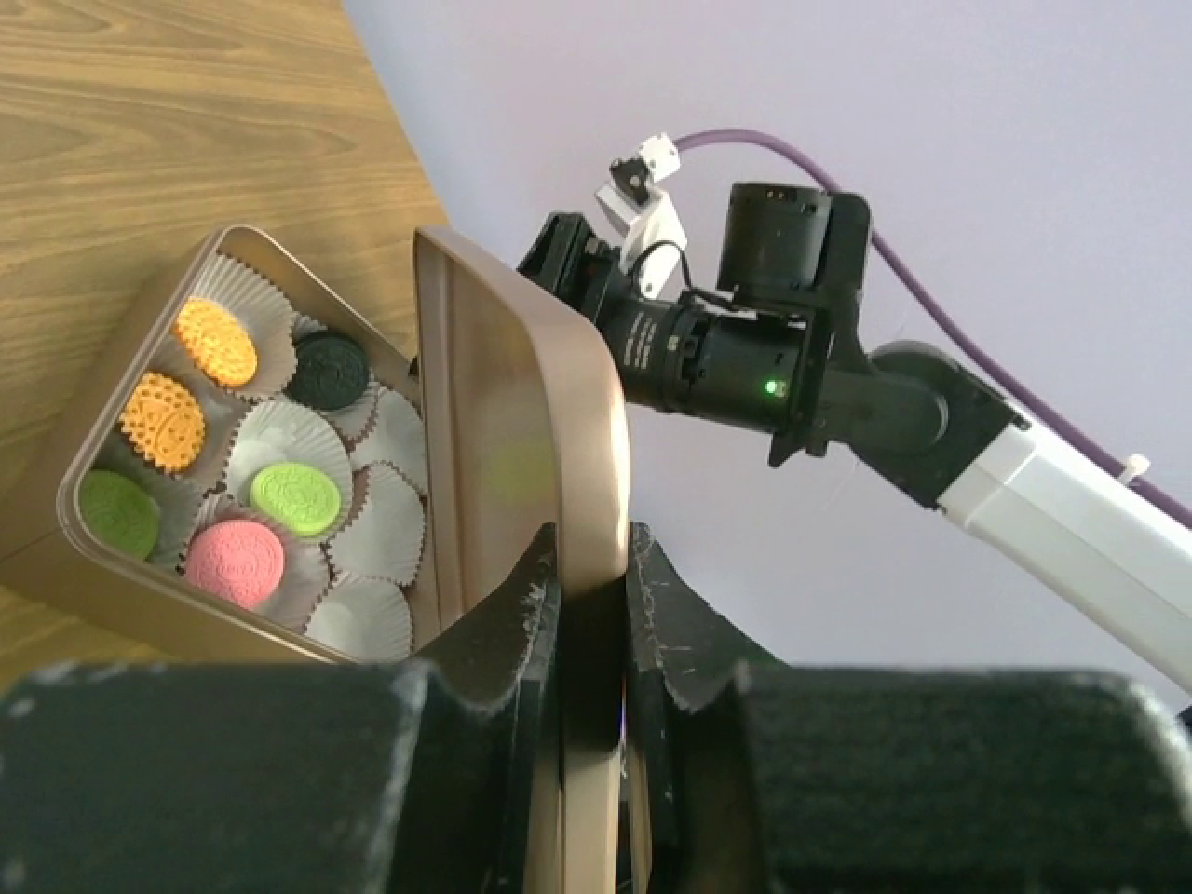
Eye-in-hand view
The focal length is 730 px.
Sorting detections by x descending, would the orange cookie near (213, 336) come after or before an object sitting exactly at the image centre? after
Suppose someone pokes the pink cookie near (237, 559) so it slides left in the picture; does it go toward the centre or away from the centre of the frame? away from the centre
